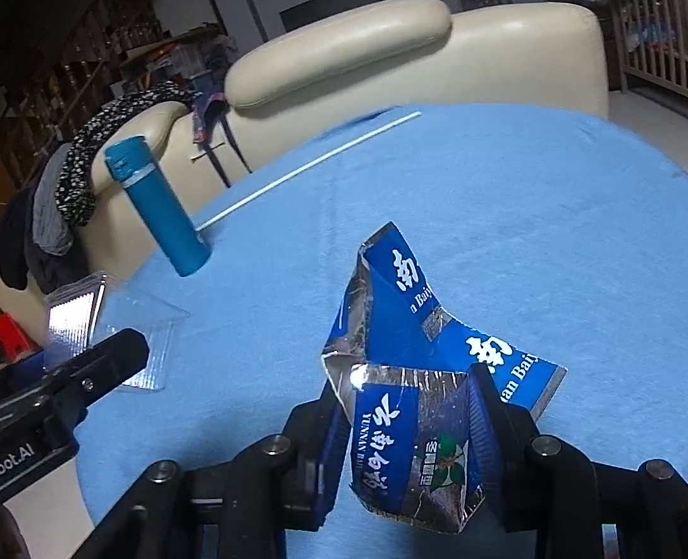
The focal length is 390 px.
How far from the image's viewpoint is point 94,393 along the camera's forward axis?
0.403 feet

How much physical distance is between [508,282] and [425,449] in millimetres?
240

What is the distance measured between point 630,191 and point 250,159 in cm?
80.3

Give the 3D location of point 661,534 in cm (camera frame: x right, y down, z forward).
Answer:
(5.2, 4.6, 3.9)

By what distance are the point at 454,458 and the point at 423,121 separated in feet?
2.309

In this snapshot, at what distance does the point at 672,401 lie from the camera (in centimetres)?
16.7

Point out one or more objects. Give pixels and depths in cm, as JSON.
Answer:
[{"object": "crumpled blue foil packet", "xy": [418, 391], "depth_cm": 10.0}, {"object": "round blue tabletop", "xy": [558, 227], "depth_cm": 32.9}]

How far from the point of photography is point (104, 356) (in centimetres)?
13.0

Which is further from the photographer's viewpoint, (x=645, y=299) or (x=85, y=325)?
(x=645, y=299)

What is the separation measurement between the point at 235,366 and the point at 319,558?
206mm

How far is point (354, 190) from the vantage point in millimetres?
557

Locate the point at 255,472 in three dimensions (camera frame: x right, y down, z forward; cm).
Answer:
(-1.9, 3.8, 7.0)

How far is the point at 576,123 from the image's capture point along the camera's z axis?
1.587 ft

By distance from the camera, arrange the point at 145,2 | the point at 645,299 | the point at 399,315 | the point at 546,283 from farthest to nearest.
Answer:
1. the point at 145,2
2. the point at 546,283
3. the point at 645,299
4. the point at 399,315

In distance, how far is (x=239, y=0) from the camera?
367.6 cm

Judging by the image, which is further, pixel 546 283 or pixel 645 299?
pixel 546 283

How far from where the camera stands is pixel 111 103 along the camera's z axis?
89.2cm

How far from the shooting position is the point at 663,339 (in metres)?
0.199
